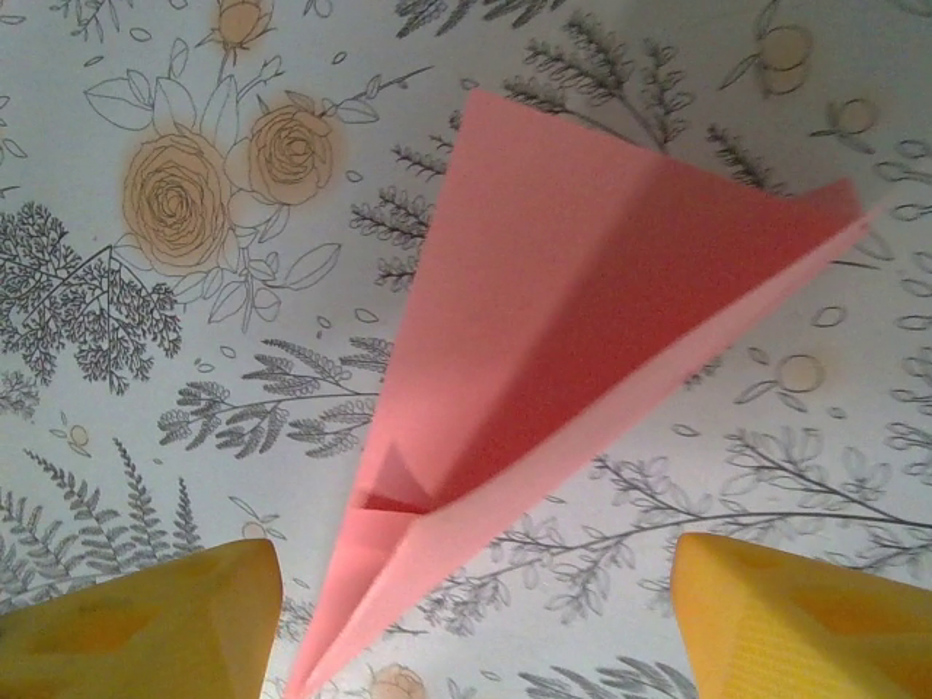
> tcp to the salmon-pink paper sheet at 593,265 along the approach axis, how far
5.9 centimeters forward.
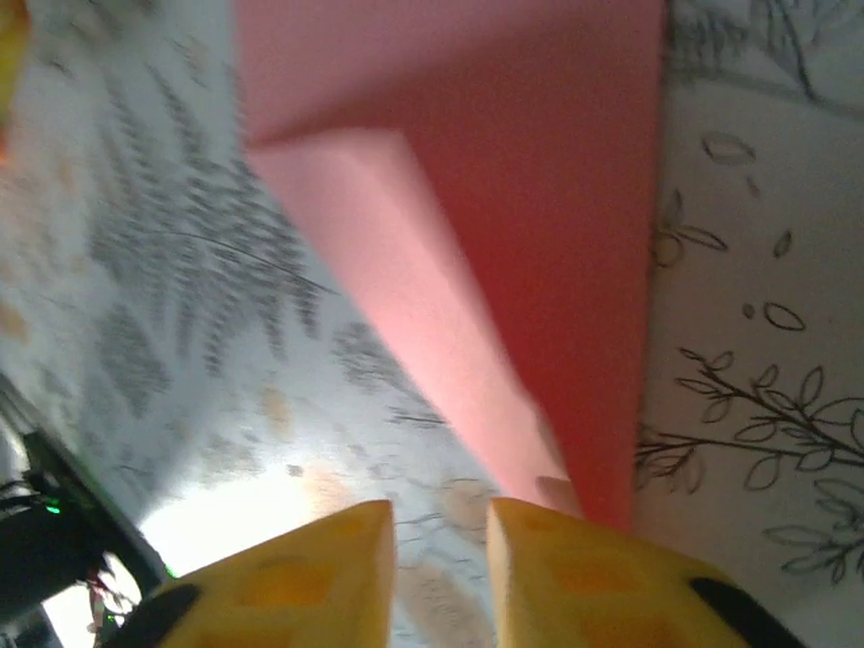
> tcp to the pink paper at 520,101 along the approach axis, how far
2.1 centimeters forward.
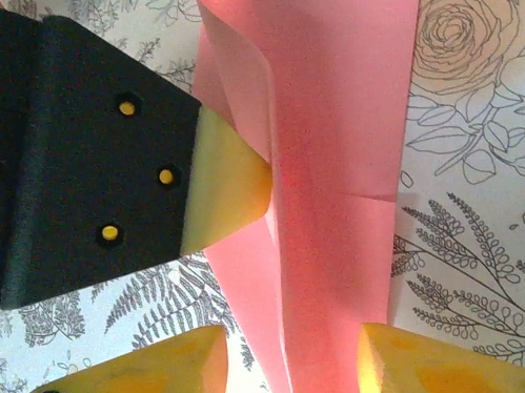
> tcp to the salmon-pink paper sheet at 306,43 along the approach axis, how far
8.9 centimeters forward.
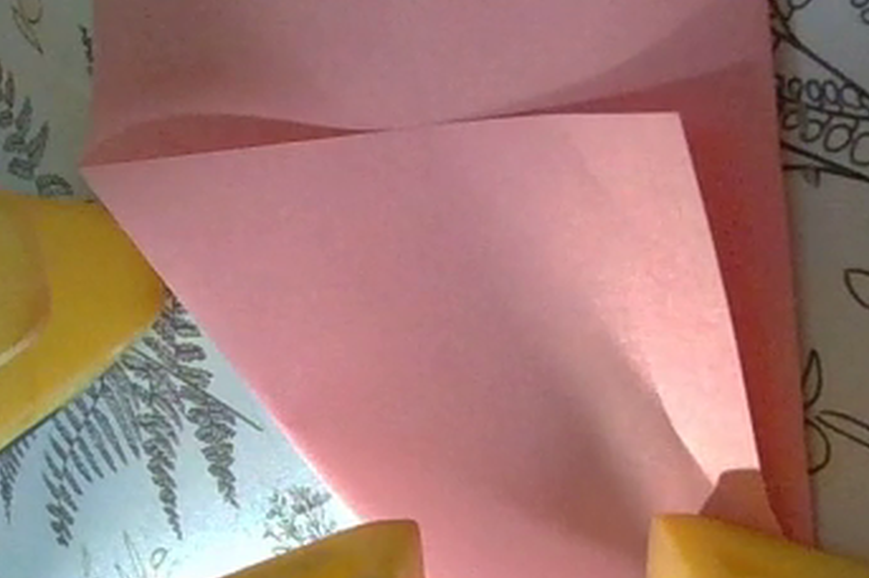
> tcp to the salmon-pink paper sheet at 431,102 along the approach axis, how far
2.5 centimeters forward.
